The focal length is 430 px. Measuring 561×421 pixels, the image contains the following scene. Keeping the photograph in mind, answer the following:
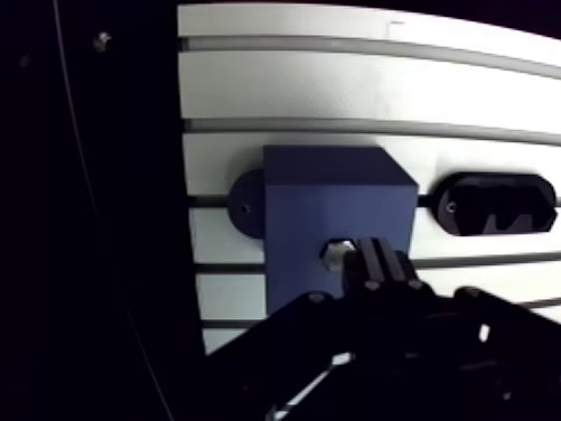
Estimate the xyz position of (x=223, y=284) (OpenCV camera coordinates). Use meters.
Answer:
(-0.041, 0.053, 0.302)

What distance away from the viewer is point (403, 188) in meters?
0.202

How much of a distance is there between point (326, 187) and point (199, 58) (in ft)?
0.365

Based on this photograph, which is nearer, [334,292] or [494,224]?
[334,292]

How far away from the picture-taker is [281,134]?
0.261m

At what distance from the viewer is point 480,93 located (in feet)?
0.829

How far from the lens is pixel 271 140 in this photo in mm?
263

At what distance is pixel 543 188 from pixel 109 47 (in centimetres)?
30.9

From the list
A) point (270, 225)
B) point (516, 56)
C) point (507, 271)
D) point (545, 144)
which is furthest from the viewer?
point (507, 271)

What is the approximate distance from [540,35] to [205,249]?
0.276 m

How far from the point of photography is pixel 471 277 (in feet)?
1.013

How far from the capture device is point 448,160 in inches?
10.67

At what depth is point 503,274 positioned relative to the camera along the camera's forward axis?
12.27 inches

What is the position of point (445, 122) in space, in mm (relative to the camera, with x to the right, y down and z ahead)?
(106, -57, 260)

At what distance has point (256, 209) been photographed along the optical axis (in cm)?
26.5

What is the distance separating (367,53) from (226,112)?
0.093 metres

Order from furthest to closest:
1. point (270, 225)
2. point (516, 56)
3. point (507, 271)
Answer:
point (507, 271), point (516, 56), point (270, 225)

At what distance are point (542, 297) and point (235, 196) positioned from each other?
11.03 inches

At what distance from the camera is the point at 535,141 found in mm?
274

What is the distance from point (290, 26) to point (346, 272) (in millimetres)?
152

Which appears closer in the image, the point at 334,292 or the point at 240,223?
the point at 334,292

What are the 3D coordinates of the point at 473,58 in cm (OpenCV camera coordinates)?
(12.6, -10.0, 25.0)

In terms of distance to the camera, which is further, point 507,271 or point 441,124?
point 507,271
